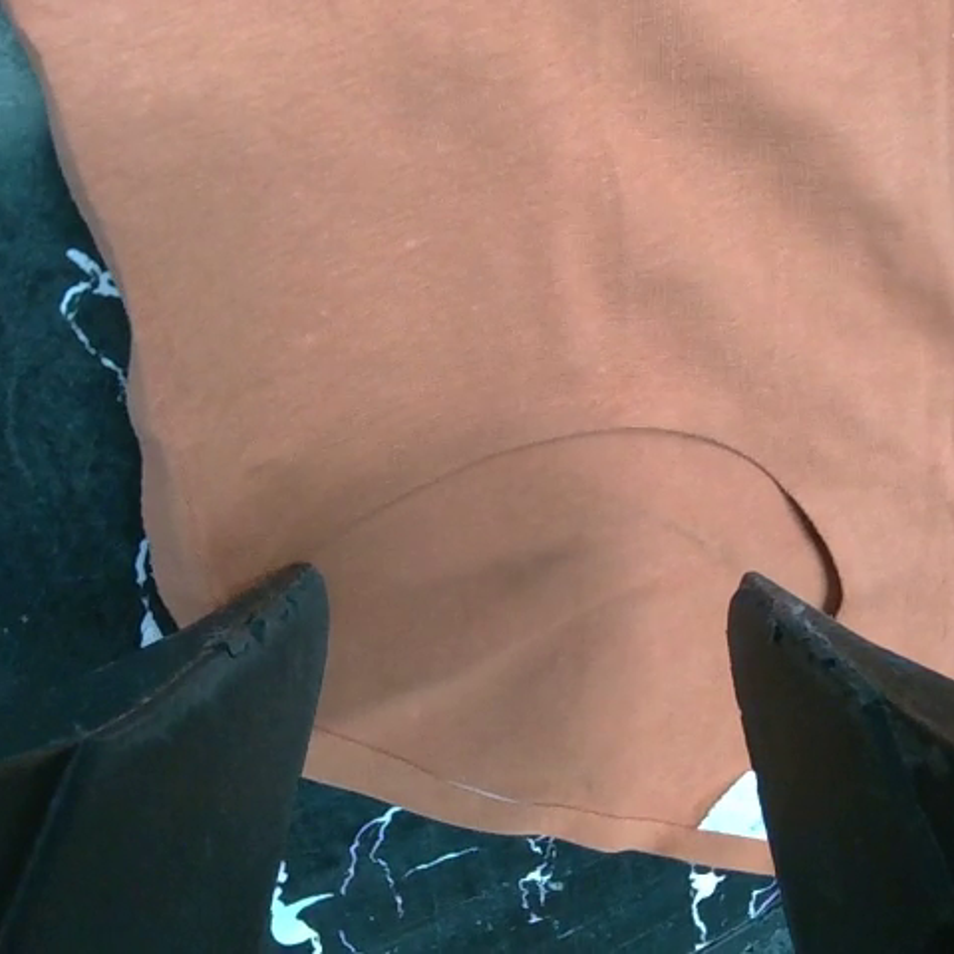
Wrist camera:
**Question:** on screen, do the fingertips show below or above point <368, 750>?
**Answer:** above

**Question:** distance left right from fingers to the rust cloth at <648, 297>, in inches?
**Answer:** 0.9 in right

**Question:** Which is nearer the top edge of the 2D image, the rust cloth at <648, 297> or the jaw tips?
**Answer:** the rust cloth at <648, 297>

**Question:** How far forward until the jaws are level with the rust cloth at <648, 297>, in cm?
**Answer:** 4.8 cm

